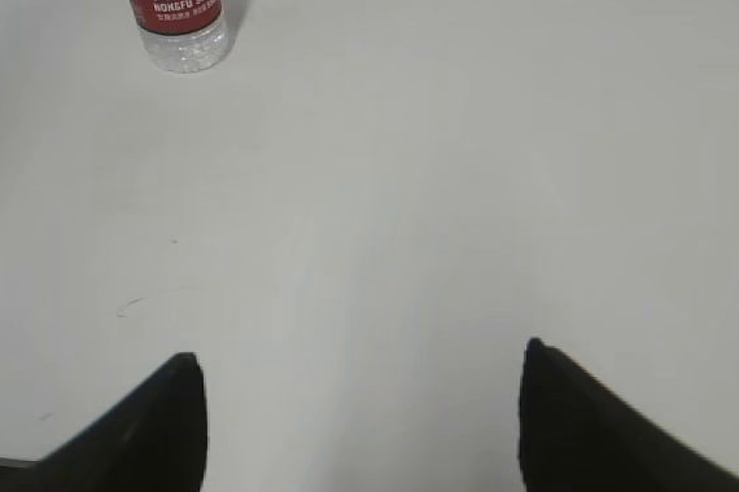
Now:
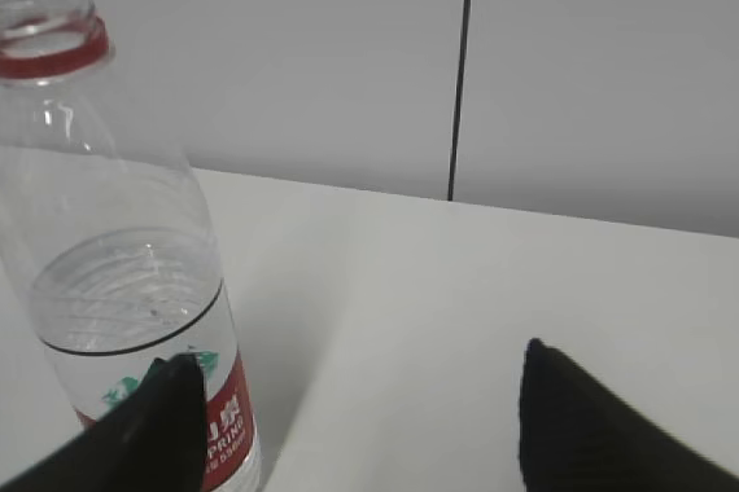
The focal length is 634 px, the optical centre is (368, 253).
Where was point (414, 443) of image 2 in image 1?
[318, 25]
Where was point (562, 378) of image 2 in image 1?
on the gripper
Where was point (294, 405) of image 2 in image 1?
[242, 13]
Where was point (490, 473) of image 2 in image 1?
[363, 34]
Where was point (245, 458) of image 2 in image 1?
[220, 16]
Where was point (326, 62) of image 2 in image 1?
out of view
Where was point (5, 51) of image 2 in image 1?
out of view
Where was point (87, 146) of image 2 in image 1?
out of view
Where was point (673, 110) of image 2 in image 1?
out of view
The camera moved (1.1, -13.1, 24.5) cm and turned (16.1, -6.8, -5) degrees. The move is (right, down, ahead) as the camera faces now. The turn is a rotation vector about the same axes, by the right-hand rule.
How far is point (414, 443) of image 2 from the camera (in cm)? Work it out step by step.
Match in image 1: (318, 25)
Lens distortion: small
Without the rotation = (318, 25) rotated by (-16.1, 6.8, 5) degrees = (406, 212)
Parallax in y = 212 − 443 = -231 px
Pixels from centre = 212 − 253 = -41 px
Depth = (focal length × move down − pixels from centre × move ahead) / parallax = (634 × (-13.1) − (-41) × 24.5) / (-231) = (-8305.4 − (-1004.5)) / (-231) = -7300.9 / (-231) = 31.6 cm
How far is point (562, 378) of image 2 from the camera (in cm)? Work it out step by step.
Match in image 1: it moves with the camera, so can't triangulate
Estimated depth ≈ 10.5 cm
